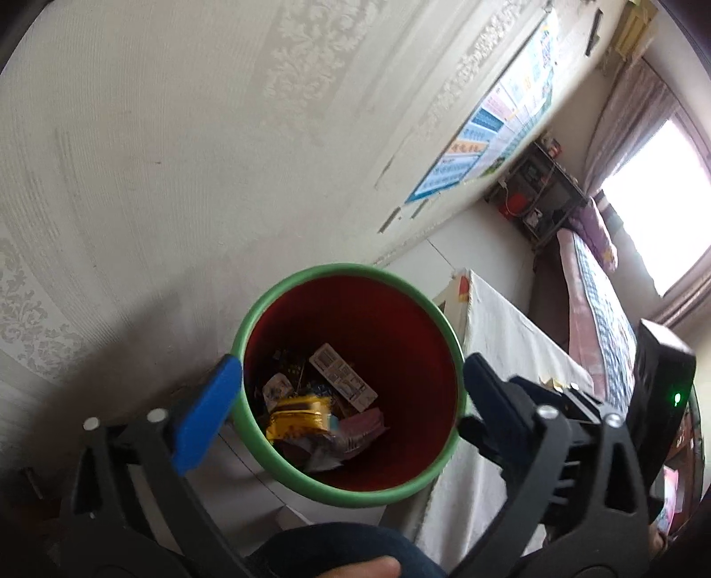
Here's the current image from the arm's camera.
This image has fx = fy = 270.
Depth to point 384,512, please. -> The z-distance from the camera to point 384,512 is 8.8in.
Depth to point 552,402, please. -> The z-distance from the camera to point 552,402 is 6.3in.
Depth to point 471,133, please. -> The z-distance from the camera to point 471,133 is 20.7in.
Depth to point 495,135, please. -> The z-distance from the camera to point 495,135 is 27.9in.
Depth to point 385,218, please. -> The z-distance from the camera to point 385,218 is 24.1in.
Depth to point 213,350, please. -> The z-distance from the camera to point 213,350 is 17.9in.
